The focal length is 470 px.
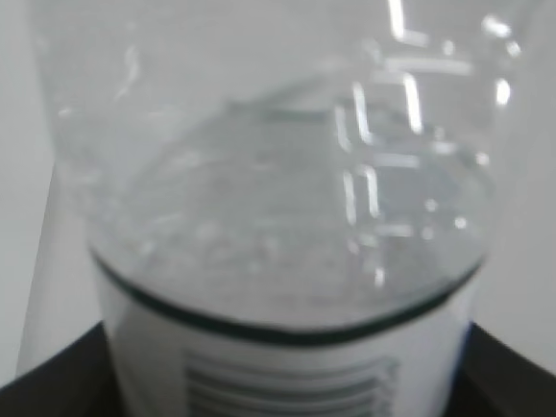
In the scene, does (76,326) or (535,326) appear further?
(76,326)

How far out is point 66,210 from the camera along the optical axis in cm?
53.8

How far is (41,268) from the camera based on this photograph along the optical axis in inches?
19.71

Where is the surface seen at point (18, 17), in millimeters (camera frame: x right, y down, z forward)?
(-268, -198, 486)

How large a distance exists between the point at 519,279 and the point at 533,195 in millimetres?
63

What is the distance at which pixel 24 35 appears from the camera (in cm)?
49.3

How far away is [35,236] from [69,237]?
0.139 ft

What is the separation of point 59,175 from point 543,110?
48.8cm

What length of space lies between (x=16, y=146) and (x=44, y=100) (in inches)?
3.06

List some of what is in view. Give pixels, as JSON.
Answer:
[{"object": "bottle", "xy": [281, 263]}]

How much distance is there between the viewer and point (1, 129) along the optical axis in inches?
17.62

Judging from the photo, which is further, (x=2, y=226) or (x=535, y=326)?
(x=2, y=226)

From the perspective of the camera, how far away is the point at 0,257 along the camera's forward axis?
437 mm

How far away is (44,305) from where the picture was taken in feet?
1.658

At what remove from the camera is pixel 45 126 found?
1.707 feet

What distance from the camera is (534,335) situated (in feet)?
1.031

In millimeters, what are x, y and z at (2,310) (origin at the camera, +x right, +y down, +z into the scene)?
(-249, 92, 437)
